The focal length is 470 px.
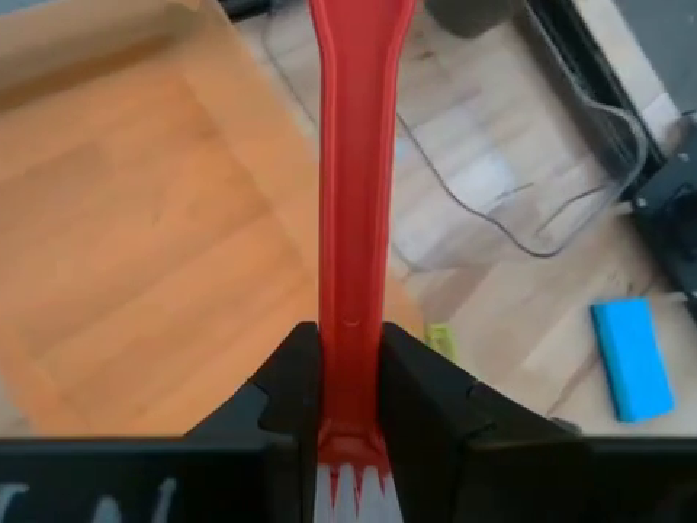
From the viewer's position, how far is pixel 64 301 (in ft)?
0.80

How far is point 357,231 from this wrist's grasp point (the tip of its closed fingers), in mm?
32

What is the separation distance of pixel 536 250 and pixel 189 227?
0.30m

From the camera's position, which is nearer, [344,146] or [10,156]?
[344,146]

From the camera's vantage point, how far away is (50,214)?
0.819 ft

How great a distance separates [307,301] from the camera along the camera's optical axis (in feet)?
1.04

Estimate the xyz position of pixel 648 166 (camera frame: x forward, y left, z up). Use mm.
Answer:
(516, -311, 99)

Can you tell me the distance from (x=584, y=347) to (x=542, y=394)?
0.07m

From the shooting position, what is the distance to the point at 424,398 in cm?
7.0

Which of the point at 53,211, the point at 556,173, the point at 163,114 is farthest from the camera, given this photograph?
the point at 556,173

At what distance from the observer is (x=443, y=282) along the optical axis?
0.38 meters

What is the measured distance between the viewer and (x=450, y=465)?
0.204ft

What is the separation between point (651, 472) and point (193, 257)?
27.6cm

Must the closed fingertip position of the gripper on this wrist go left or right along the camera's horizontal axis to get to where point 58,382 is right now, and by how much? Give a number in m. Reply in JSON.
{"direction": "left", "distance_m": 0.155}

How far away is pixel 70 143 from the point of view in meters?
0.26

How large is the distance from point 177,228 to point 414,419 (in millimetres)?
243

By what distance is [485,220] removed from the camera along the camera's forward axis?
412mm

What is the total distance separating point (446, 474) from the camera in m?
0.06

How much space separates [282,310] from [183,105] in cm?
14.9

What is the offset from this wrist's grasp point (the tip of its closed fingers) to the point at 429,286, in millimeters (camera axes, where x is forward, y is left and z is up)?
(258, -61, 1)

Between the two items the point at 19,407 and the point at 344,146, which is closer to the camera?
the point at 344,146

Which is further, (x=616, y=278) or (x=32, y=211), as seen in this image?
(x=616, y=278)

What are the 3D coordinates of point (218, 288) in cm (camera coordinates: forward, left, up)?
(28.8, 8.2, -1.7)

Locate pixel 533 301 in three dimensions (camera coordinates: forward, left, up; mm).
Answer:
(418, -158, -34)

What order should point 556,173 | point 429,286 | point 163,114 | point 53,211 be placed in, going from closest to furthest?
point 53,211 → point 163,114 → point 429,286 → point 556,173

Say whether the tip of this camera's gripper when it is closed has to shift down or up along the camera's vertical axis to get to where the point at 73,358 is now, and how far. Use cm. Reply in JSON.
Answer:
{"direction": "down", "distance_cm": 3.2}

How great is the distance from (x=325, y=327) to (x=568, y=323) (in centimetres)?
39.6
